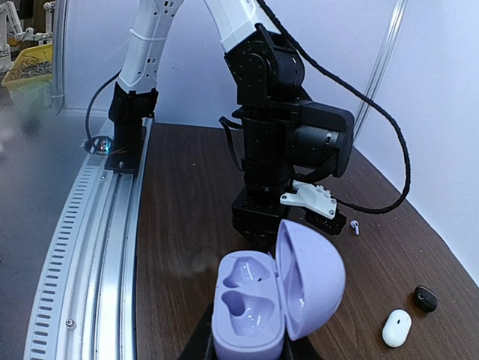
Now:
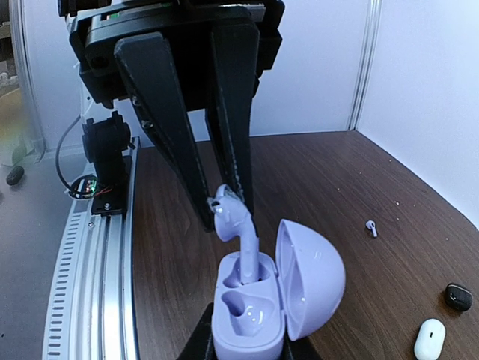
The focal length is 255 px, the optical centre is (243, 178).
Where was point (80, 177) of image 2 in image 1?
[95, 136]
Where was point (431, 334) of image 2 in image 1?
[398, 321]
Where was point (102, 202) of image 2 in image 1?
[117, 160]
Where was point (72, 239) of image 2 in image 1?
[83, 187]
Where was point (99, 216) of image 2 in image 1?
[111, 171]
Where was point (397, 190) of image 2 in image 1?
[382, 202]
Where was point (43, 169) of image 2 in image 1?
[58, 123]
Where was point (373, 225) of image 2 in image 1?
[356, 224]
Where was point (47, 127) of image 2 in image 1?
[69, 85]
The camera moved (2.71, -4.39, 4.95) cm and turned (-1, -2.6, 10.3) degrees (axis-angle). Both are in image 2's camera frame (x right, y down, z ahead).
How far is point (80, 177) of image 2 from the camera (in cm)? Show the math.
Match in image 1: (95, 136)
Lens distortion: too large to triangulate
Estimated depth: about 49.0 cm
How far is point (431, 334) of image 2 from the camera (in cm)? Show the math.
Match in image 1: (398, 321)
Lens distortion: too large to triangulate
Estimated depth: about 22.0 cm
